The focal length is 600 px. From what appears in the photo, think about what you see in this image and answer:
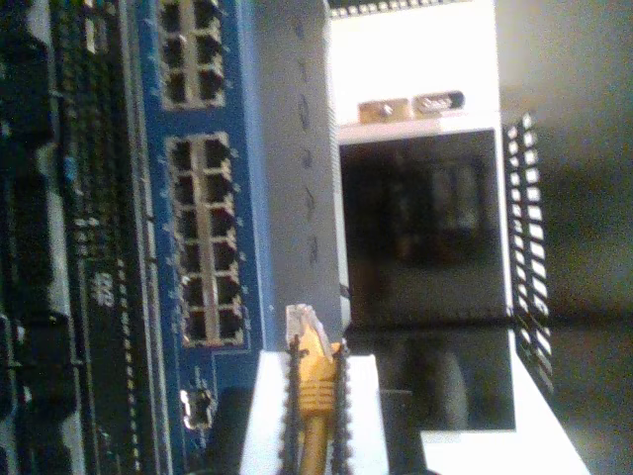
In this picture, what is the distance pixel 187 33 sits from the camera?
24.1 centimetres

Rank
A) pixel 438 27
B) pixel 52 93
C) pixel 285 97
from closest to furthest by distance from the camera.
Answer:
pixel 52 93 → pixel 285 97 → pixel 438 27

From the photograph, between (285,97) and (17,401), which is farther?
(285,97)

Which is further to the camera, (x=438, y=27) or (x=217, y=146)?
(x=438, y=27)

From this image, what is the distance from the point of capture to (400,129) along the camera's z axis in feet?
2.33

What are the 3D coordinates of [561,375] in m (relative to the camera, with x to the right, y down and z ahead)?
(0.158, 0.093, 0.405)

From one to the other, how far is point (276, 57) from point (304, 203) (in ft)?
0.28

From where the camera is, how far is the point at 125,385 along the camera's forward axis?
24.2 cm

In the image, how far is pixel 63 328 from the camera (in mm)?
243

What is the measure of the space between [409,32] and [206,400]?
54.6cm

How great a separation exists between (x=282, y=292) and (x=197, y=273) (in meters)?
0.04

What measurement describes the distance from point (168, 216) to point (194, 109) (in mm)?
44

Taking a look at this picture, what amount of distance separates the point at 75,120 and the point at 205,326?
0.317 feet

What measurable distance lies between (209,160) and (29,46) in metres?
0.08

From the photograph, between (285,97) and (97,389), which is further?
(285,97)

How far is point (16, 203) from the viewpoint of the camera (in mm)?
241

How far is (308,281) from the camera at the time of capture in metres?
0.34

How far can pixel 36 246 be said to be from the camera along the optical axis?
0.791ft

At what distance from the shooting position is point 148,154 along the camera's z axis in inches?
9.67

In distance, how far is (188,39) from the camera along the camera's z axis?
24.1cm

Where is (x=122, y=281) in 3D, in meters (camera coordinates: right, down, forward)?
(-0.080, 0.018, 0.240)

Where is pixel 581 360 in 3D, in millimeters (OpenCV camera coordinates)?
(151, 74, 357)

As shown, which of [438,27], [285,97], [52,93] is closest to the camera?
[52,93]
